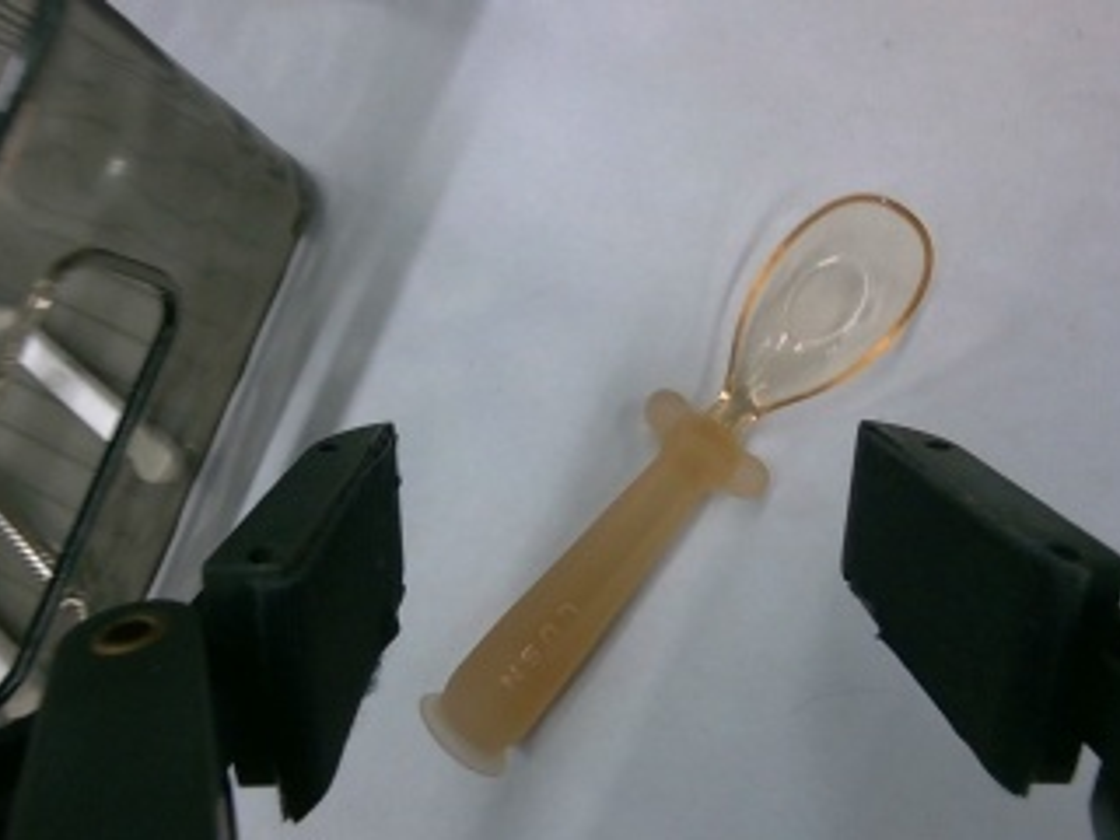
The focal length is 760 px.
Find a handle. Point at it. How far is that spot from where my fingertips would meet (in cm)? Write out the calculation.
Where the fingertips would meet: pixel (630, 471), depth: about 11.4 cm
Handle: pixel (512, 673), depth: about 14.2 cm
Ahead = object depth - fingertip depth = 14.2 - 11.4 = 2.8 cm
Right of the fingertips: about -2.0 cm
Down from the fingertips: about 4.0 cm
Straight-line distance = sqrt(ahead^2 + right^2 + down^2) = sqrt(2.8^2 + (-2.0)^2 + 4.0^2) = 5.3 cm
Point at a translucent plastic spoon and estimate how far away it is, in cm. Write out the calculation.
Position in the image: (841, 278)
Edges: (442, 740), (909, 210)
Apparent span = sqrt((909 - 442)^2 + (740 - 210)^2) = 706 px
Actual span: about 14.1 cm
Distance from the camera = focal length * actual span / apparent span = 760 * 14.1 / 706 = 15.2 cm
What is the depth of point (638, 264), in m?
0.16
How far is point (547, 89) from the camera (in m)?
0.16
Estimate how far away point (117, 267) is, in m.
0.12
